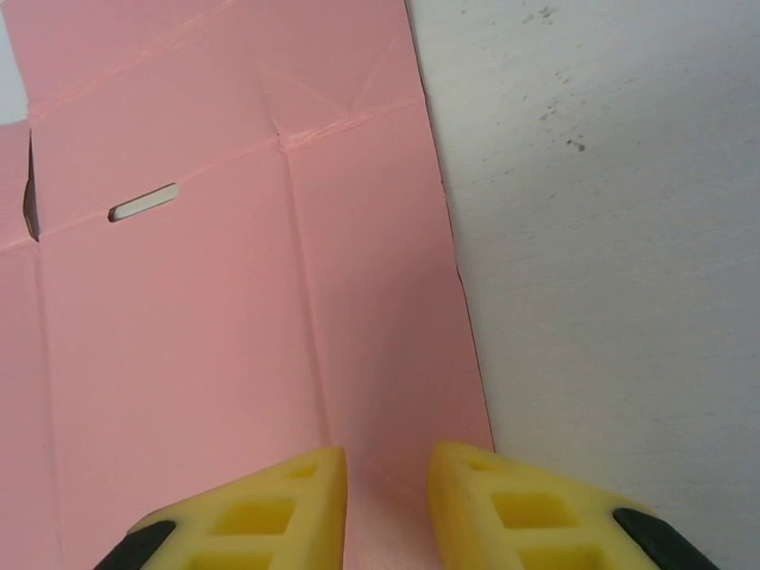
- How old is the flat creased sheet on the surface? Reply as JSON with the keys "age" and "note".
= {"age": null, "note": "The photo can't show how old the sheet is."}
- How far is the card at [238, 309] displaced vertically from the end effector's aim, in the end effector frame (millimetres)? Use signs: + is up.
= 20
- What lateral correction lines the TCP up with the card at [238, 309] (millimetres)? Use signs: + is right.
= -35
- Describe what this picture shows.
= Two gripper fingers reach in from the bottom of the view above a flattened pink piece of cardboard with fold lines and a slot, lying on a pale, slightly marked surface.
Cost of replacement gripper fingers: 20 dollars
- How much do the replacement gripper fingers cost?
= The replacement gripper fingers cost 20 dollars.
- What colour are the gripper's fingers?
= The gripper's fingers are yellow with black parts.
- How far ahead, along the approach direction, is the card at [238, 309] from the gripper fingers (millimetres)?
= 26
